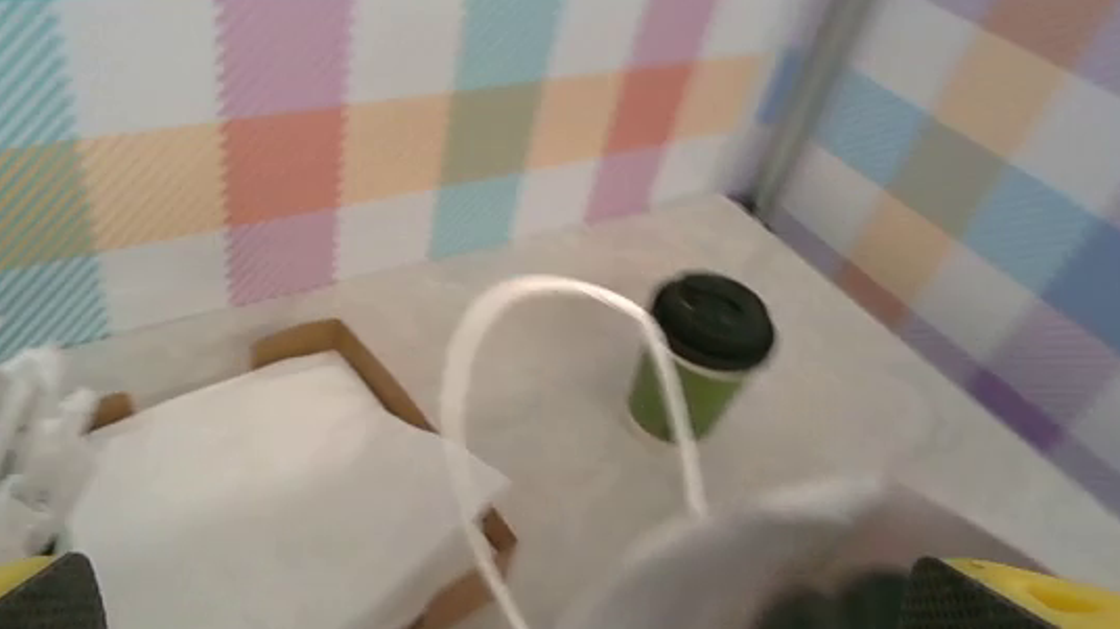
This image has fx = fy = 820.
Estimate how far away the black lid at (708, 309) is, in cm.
57.9
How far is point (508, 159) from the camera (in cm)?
70.5
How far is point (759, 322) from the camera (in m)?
0.549
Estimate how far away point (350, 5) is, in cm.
53.4
